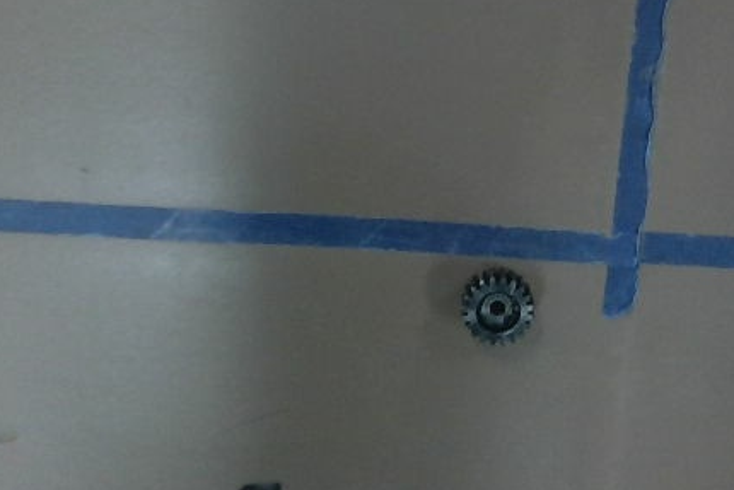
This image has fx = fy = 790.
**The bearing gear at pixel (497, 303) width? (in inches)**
Approx. 0.8 in

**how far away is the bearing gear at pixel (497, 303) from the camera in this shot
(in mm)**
Approx. 242 mm

